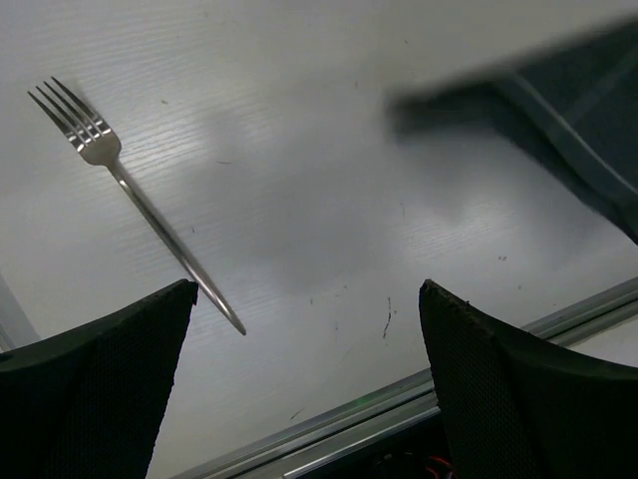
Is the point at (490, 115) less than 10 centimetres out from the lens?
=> no
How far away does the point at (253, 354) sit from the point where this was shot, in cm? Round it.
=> 34 centimetres
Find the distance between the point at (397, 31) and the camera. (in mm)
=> 291 millimetres
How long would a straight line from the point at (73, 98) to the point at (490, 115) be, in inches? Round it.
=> 12 inches
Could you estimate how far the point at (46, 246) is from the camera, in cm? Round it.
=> 27 centimetres
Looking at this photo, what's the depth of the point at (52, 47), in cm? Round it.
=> 25 centimetres
